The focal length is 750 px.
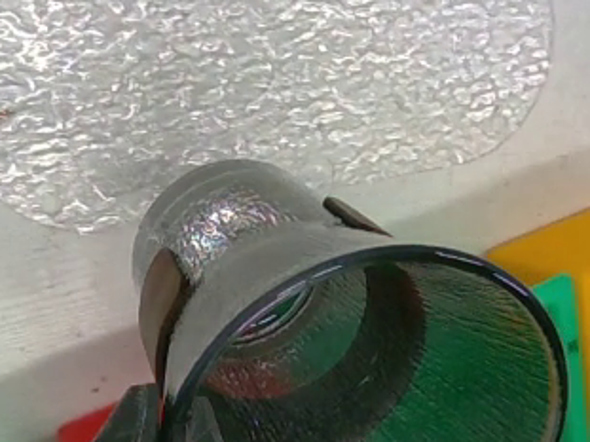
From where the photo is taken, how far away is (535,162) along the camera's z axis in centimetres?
42.3

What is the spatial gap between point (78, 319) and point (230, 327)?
229mm

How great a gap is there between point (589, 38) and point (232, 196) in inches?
11.58

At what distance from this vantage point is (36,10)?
305 millimetres

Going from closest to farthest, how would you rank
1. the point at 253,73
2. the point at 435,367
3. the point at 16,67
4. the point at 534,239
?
the point at 435,367
the point at 16,67
the point at 253,73
the point at 534,239

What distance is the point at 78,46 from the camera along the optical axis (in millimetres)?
314

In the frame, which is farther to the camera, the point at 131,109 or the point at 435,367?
the point at 131,109

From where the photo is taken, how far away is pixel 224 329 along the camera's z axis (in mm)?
122

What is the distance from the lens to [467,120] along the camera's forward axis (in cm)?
40.1

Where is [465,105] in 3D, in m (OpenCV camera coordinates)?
(0.084, -0.057, 0.399)

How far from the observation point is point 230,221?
18.6cm

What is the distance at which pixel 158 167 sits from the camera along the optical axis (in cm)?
33.6

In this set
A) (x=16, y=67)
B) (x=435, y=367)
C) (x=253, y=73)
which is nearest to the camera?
(x=435, y=367)

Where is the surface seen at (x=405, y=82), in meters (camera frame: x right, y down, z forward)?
(0.052, -0.066, 0.382)

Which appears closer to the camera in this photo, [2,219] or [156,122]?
[2,219]

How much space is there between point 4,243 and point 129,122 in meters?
0.08

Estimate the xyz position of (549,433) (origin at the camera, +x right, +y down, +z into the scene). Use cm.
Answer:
(5.1, 4.3, 15.3)

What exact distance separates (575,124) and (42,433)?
1.053 feet

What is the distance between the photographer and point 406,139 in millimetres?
388

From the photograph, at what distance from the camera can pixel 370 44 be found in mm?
371

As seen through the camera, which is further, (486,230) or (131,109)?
(486,230)

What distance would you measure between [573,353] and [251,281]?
264mm
